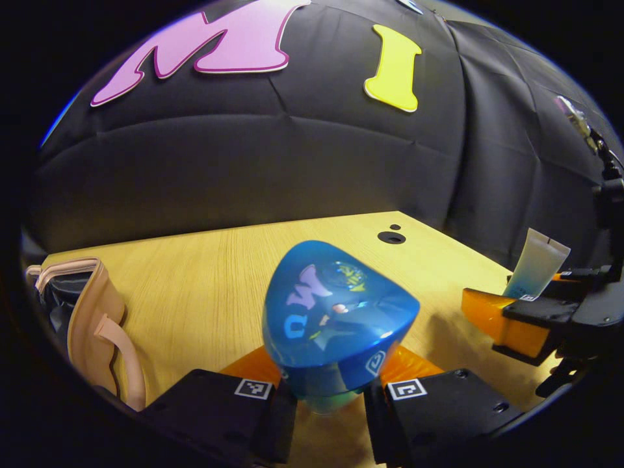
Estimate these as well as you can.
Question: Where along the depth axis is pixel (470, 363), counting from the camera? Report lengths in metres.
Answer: About 0.117 m

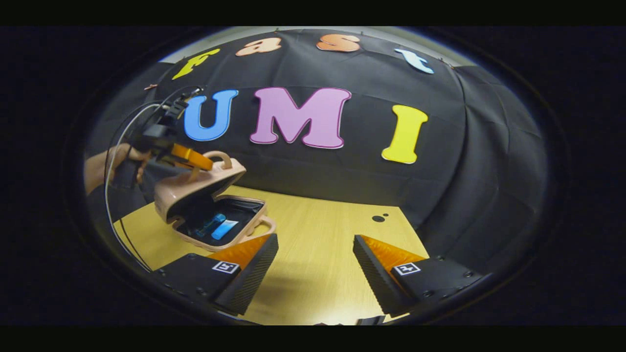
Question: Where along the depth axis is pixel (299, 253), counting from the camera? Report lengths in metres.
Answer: About 0.368 m

